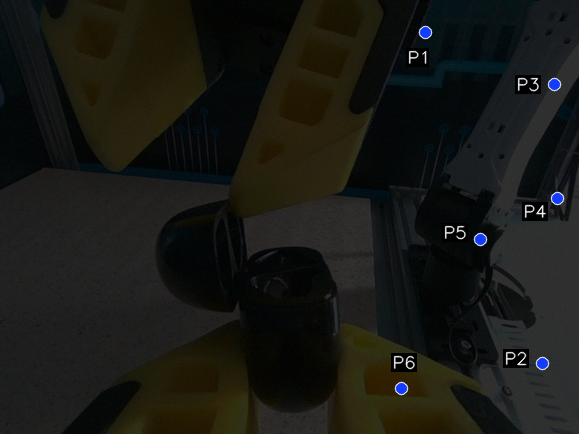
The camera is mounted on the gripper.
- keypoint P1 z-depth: 58 cm
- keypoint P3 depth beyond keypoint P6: 25 cm
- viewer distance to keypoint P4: 62 cm
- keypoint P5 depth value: 34 cm
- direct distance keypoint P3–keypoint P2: 27 cm
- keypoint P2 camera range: 36 cm
